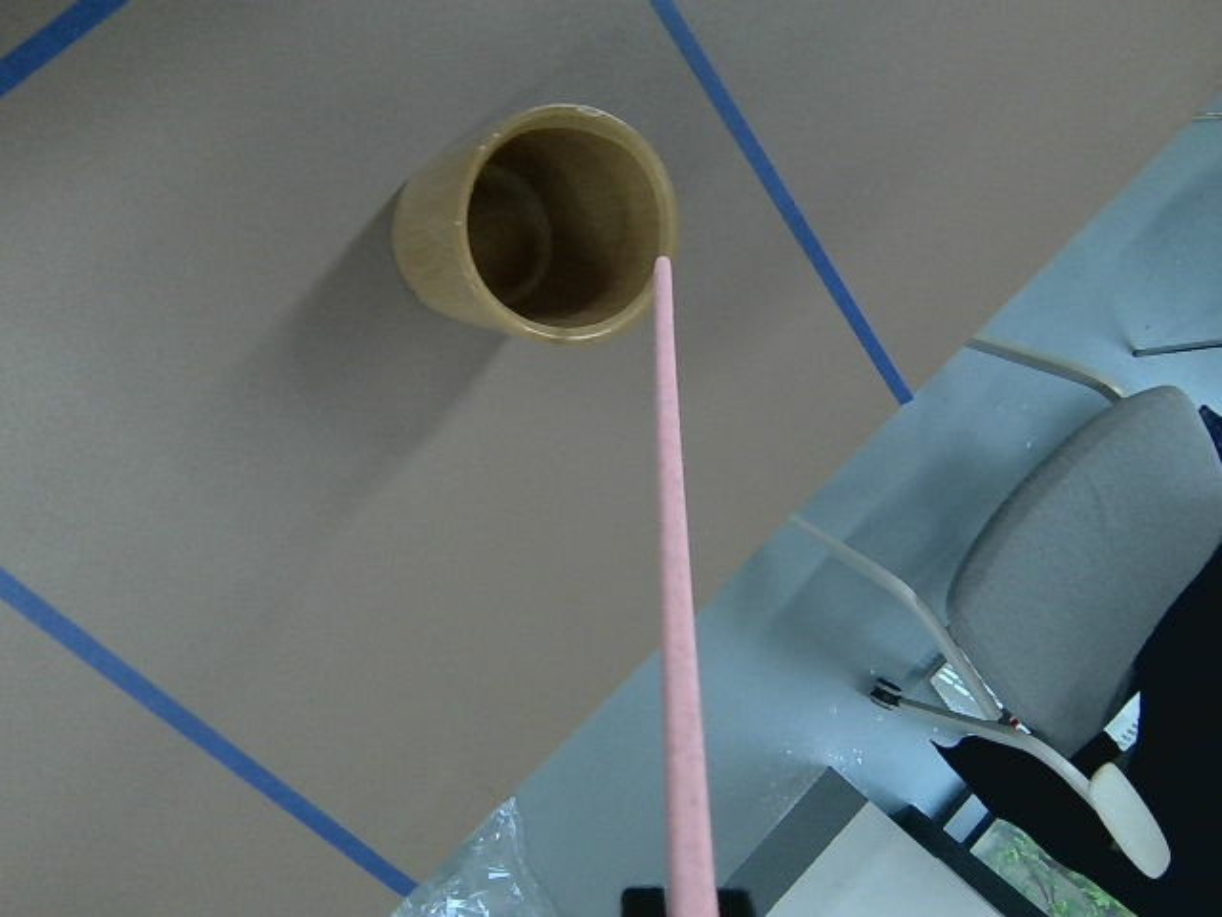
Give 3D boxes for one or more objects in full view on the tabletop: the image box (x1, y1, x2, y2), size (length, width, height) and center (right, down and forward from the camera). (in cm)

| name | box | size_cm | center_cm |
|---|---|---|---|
| tan cup | [391, 105, 678, 342] | [8.6, 7.9, 12.8] | [-4.0, -9.4, 36.2] |

